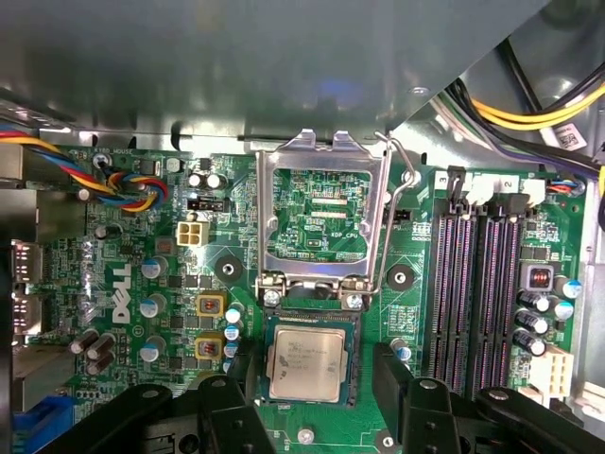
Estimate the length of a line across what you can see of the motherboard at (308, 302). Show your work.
Physical size ≈ 23.6 cm
Edges: (24, 294), (572, 311)
Apparent size = √((572 - 24)² + (311 - 294)²) = 548 px
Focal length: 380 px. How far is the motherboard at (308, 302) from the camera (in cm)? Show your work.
Depth = focal length × physical size / apparent size = 380 × 23.6 / 548 = 16.4 cm
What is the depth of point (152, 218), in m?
0.162
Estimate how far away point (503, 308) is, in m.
0.160
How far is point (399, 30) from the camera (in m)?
0.063
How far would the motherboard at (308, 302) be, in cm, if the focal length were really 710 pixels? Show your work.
Depth = focal length × physical size / apparent size = 710 × 23.6 / 548 = 30.6 cm
